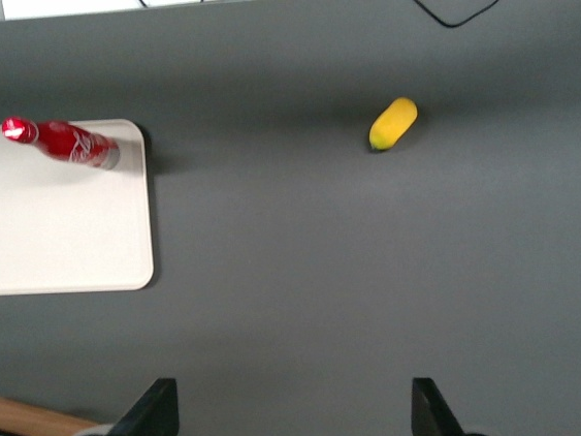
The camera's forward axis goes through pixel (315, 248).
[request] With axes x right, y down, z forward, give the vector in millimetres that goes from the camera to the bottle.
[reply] (-321, -136, 504)
